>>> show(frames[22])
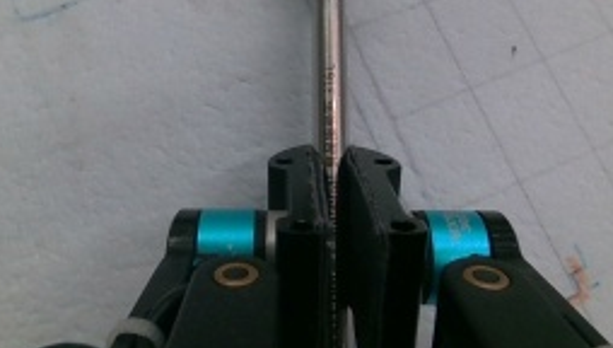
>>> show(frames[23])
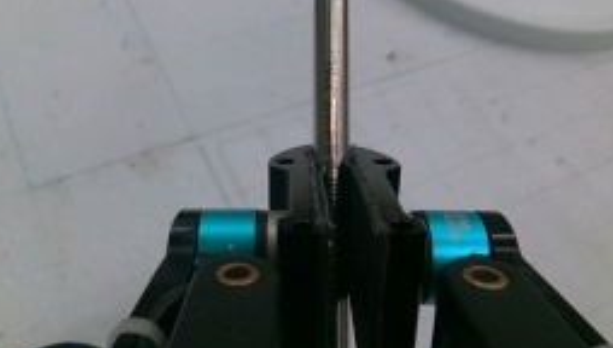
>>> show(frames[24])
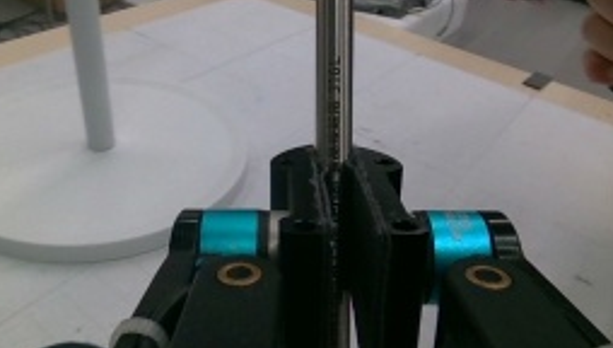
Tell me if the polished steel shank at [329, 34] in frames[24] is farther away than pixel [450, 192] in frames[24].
no
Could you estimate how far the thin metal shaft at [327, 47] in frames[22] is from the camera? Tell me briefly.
Around 3.8 inches.
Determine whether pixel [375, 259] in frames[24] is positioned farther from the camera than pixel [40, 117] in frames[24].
no
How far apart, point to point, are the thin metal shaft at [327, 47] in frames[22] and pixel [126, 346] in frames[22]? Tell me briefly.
Approximately 2.4 inches.
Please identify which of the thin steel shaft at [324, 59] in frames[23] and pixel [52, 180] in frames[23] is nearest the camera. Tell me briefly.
The thin steel shaft at [324, 59] in frames[23], by the look of it.
